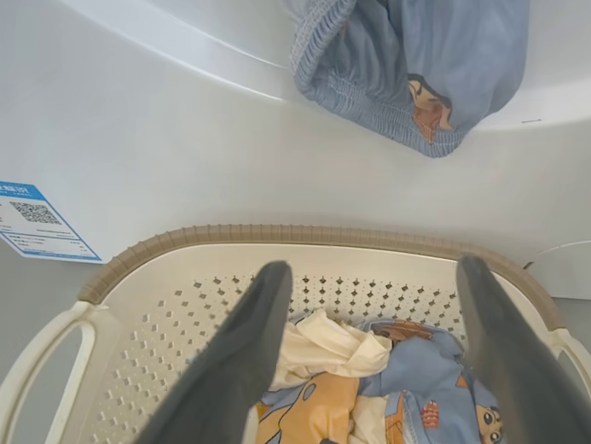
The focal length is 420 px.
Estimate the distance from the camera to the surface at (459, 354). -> ~31.6 cm.
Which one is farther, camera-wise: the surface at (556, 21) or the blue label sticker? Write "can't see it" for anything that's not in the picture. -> The blue label sticker.
